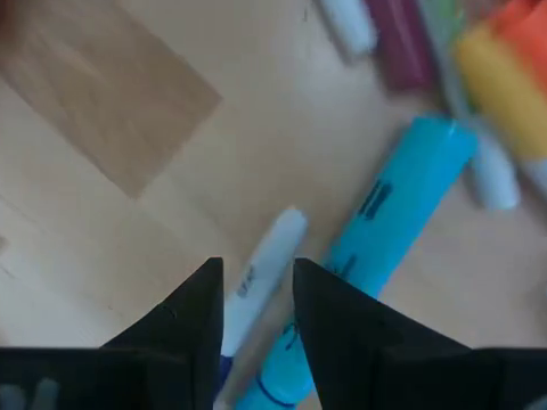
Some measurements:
Q: is the thick blue marker @ [393, 215] more right than the gripper fingers
a: Yes b: No
A: a
